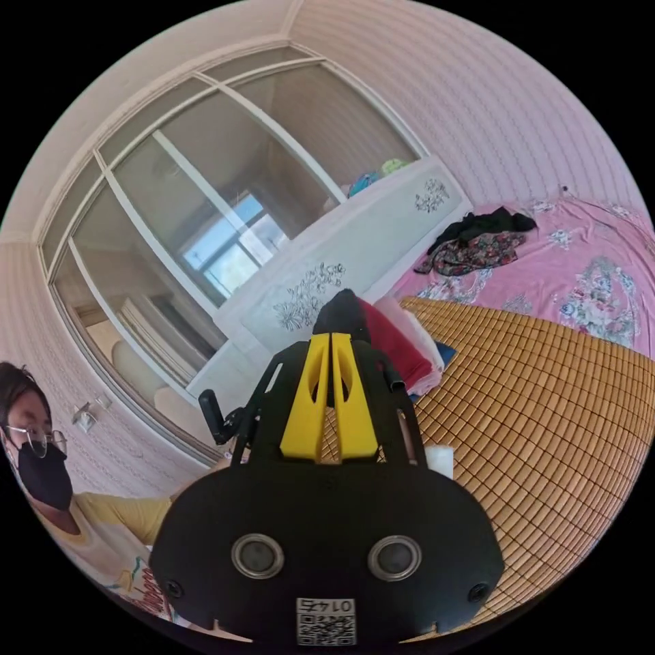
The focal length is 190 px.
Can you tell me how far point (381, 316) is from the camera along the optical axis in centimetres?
47.1
